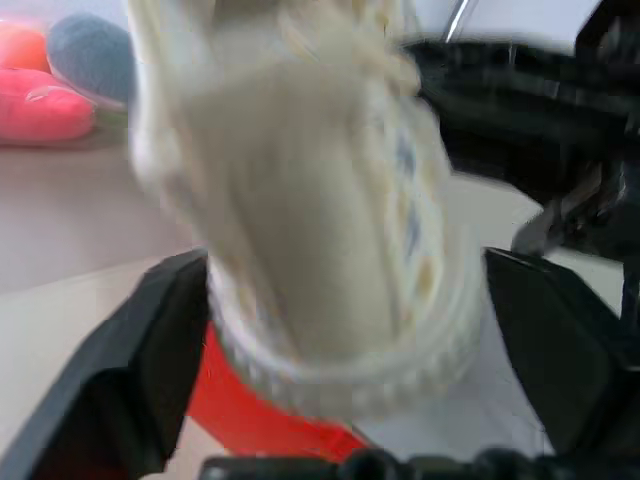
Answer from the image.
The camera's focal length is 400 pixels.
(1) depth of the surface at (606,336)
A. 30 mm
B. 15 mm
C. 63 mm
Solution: C.
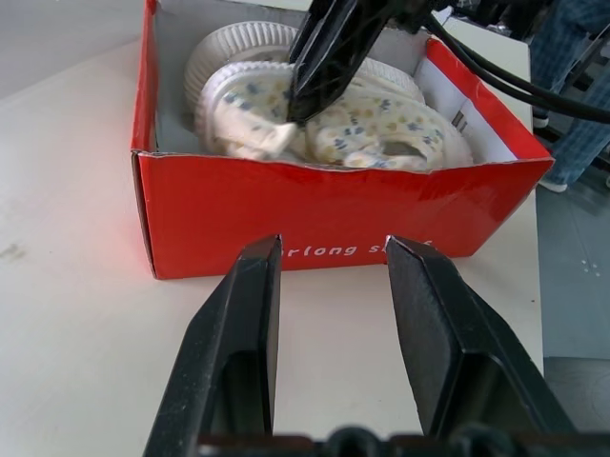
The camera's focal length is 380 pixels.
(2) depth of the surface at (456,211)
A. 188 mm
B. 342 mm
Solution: A.
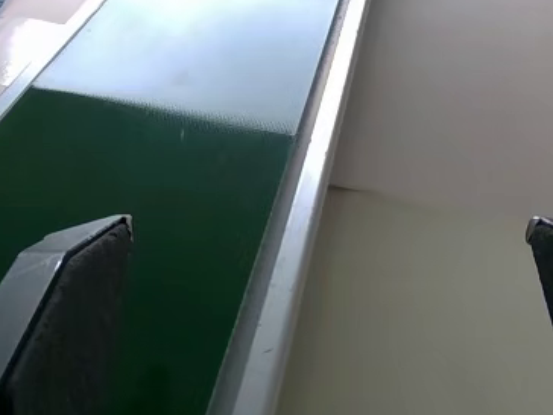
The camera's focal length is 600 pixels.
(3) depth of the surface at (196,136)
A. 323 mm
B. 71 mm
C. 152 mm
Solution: C.
